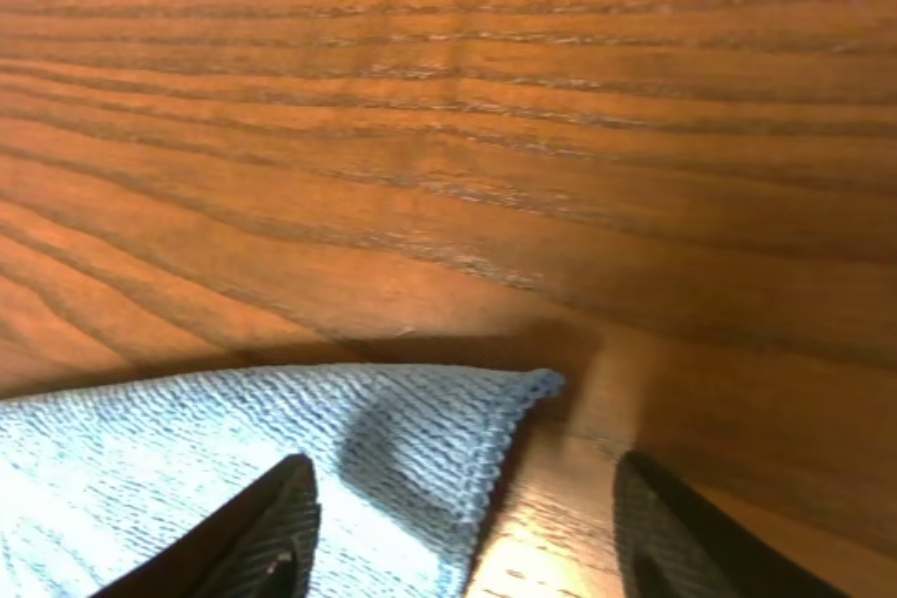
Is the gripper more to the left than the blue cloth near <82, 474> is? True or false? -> false
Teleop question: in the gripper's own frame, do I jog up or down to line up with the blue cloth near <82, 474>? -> down
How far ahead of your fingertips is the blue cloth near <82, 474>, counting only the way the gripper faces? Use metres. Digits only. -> 0.042
